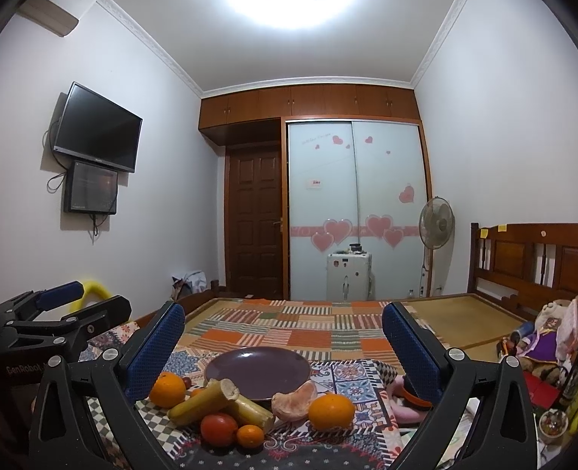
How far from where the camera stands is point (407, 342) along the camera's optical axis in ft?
0.274

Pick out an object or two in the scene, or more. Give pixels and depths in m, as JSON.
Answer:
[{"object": "red tomato", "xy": [218, 429], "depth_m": 0.197}, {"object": "empty purple plate", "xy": [257, 371], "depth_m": 0.396}]

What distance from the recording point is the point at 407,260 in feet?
7.055

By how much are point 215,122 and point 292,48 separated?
48.58 inches

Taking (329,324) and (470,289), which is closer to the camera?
(329,324)

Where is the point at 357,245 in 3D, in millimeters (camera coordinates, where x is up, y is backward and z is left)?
(-90, -2035, -616)

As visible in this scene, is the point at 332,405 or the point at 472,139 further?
the point at 472,139

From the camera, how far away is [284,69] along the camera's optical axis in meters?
2.084

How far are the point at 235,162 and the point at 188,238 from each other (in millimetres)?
1302

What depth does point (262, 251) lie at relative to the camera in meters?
2.973

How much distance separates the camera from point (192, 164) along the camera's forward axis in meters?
2.392

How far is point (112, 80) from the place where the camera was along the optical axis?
1.034 m

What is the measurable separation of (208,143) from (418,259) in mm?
2833

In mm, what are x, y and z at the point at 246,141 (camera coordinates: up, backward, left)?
(1258, -2955, 560)

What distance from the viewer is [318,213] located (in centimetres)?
232.2

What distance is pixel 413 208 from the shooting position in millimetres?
2148

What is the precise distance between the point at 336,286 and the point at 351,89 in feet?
6.919
